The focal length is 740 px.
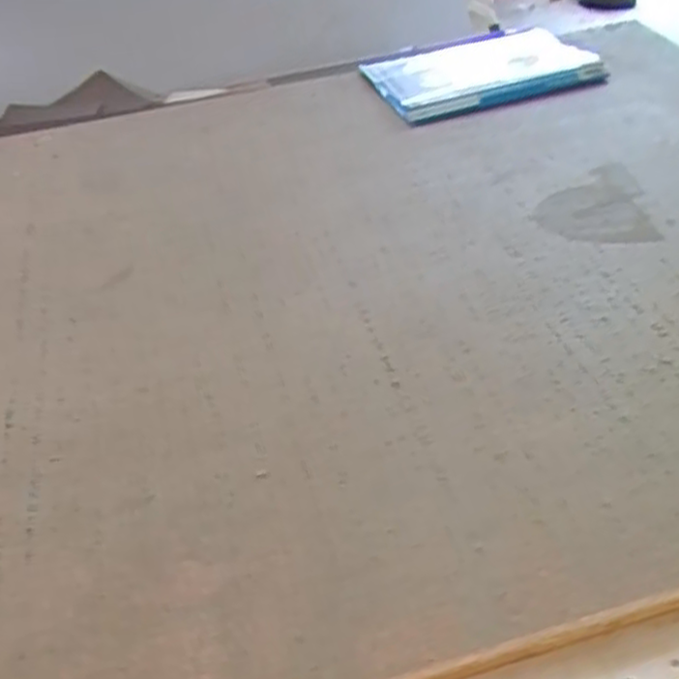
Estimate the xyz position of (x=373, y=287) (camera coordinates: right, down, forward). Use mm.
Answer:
(39, -59, 844)

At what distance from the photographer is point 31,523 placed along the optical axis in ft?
2.091

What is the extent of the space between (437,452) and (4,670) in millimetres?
380

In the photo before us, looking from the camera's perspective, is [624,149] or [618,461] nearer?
[618,461]

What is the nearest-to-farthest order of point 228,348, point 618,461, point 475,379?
point 618,461 < point 475,379 < point 228,348

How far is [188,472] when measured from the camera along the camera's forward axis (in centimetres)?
66.0

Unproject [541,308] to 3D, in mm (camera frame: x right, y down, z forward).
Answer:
(211, -33, 782)

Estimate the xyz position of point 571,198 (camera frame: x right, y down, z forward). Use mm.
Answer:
(291, -177, 936)

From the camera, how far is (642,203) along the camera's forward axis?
0.904 m

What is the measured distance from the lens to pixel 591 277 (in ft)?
2.665

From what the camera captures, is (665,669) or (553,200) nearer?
(665,669)

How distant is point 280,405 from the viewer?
72.3 centimetres

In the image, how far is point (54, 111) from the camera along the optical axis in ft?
7.718

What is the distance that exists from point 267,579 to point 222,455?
0.451 feet

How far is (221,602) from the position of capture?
0.567 metres

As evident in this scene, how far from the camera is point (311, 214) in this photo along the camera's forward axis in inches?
38.37

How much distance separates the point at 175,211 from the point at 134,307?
195 mm

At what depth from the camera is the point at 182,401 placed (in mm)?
738

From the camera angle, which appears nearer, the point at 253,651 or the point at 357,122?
the point at 253,651

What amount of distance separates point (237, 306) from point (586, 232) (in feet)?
1.369

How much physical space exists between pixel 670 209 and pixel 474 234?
0.239 m

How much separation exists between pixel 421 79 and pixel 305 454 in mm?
797

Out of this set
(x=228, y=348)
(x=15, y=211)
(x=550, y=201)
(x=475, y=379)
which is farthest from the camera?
(x=15, y=211)
